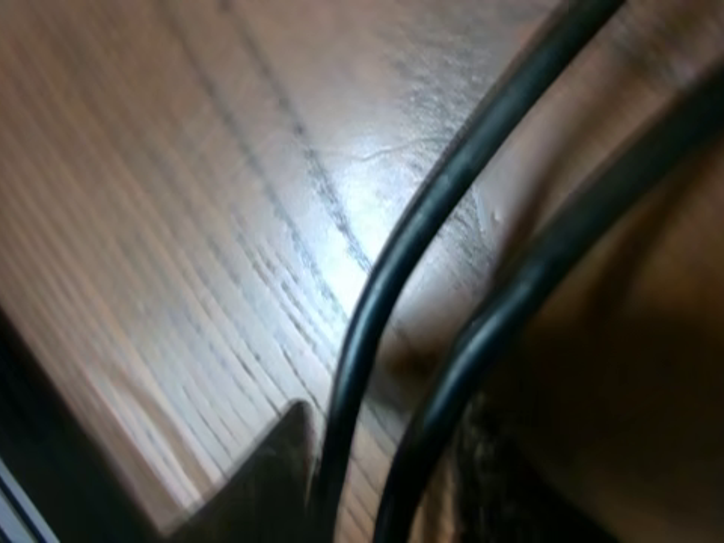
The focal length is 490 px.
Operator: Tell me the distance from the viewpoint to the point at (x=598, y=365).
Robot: Around 85 millimeters
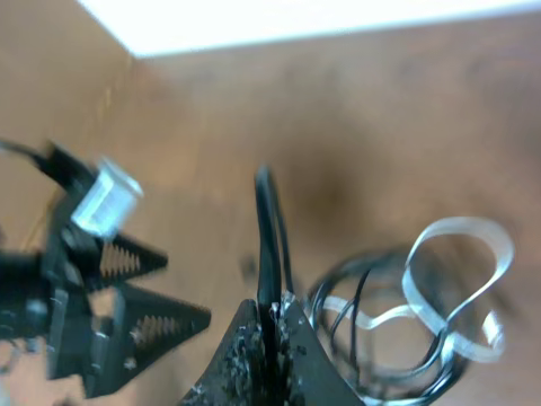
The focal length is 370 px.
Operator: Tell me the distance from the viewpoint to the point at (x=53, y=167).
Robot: Around 246 millimeters
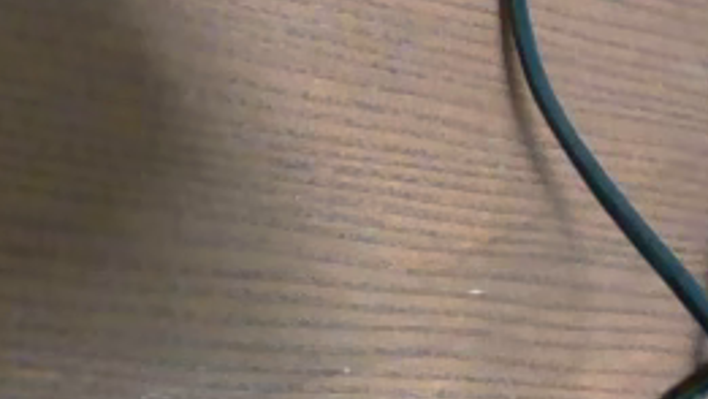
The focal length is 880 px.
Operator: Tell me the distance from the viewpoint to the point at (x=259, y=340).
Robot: Around 175 millimeters
